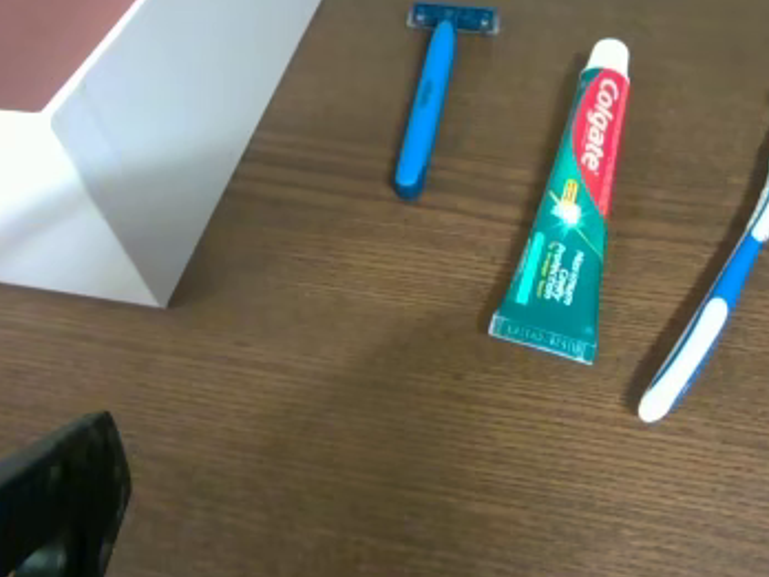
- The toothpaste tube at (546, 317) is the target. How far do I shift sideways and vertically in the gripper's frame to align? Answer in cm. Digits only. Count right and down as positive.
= (2.5, 6.4)
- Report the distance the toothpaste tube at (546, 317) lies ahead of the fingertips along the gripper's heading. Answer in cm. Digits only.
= 12.4
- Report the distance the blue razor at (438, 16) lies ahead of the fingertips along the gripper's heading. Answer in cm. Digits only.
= 27.3
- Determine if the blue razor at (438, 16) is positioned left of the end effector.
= Yes.
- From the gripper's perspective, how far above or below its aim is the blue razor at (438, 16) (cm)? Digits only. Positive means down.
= -0.4
